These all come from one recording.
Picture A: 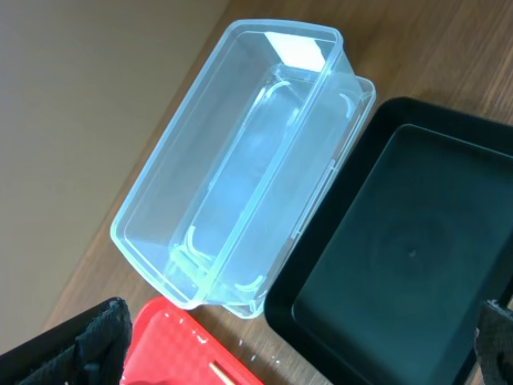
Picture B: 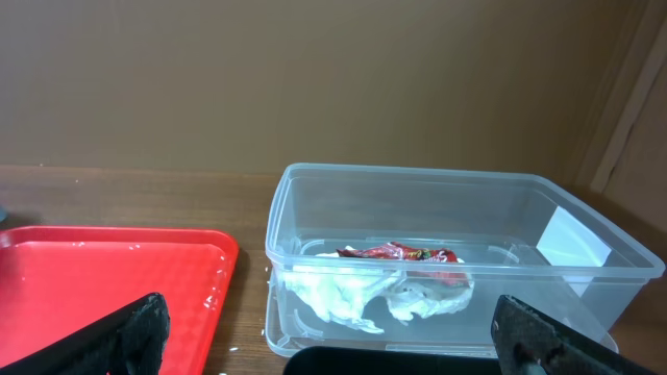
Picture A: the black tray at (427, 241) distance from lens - 34.4 centimeters
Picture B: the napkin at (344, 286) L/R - right
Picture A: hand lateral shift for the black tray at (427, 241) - 11.9 centimeters right
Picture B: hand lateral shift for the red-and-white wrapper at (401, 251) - 7.4 centimeters right
